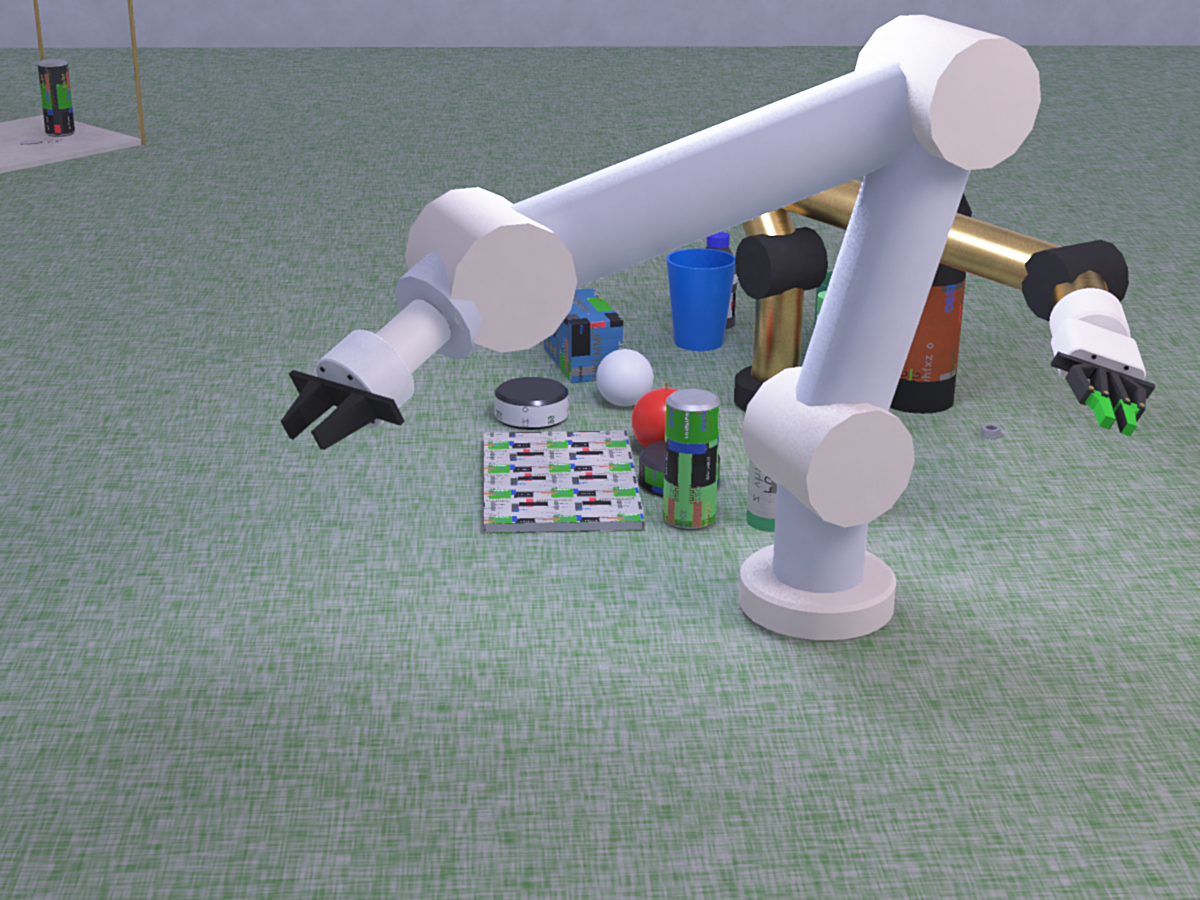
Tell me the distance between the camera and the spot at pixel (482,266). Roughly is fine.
1.4 m
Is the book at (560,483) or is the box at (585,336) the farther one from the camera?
the box
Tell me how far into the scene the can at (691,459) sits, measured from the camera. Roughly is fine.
1.7 m
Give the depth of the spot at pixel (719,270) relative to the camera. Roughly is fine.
2.2 m
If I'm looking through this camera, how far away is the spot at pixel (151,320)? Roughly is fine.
2.3 m
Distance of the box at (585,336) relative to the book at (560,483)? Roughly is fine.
0.3 m
